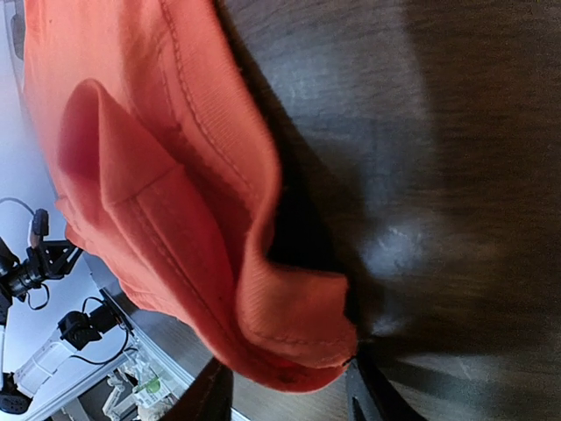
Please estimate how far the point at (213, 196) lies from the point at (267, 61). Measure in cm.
4.0 cm

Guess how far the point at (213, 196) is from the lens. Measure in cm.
About 8.3 cm.

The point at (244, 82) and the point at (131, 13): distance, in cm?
Best guess: 5.5 cm.

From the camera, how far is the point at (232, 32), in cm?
The point at (232, 32) sits about 6.5 cm away.

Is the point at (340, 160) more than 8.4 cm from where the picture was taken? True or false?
false

